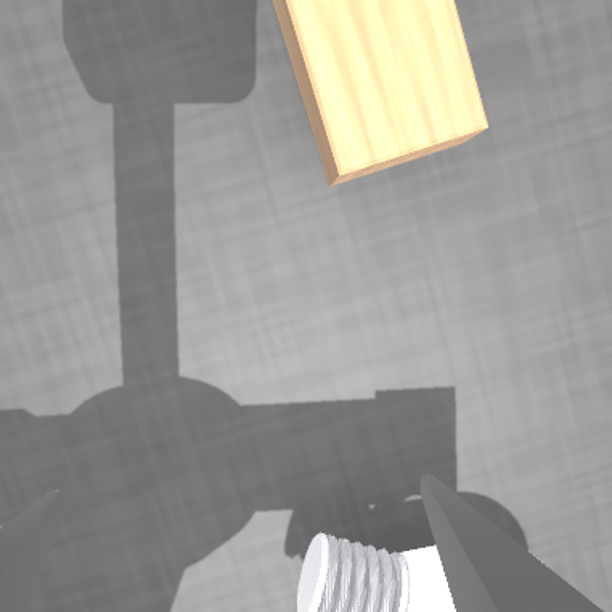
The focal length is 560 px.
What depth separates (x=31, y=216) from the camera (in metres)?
0.173

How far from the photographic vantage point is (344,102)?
0.512 feet

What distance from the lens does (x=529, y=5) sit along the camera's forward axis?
182mm

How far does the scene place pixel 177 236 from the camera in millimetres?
177

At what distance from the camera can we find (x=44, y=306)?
0.573 ft

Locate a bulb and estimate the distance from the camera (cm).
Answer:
(392, 611), 15.4 cm

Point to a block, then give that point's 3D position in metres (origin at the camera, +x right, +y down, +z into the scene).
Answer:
[375,37], at (0.018, -0.072, 0.156)

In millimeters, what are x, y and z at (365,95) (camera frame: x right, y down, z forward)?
(16, -57, 156)

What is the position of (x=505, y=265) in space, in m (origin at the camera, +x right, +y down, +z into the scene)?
(0.065, -0.013, 0.187)

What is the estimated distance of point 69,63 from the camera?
0.171 meters

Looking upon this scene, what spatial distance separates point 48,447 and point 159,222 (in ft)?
0.266

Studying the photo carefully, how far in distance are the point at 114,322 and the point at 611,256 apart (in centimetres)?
16.3

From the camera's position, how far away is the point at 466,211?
0.606 feet

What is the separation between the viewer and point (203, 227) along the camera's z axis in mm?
178
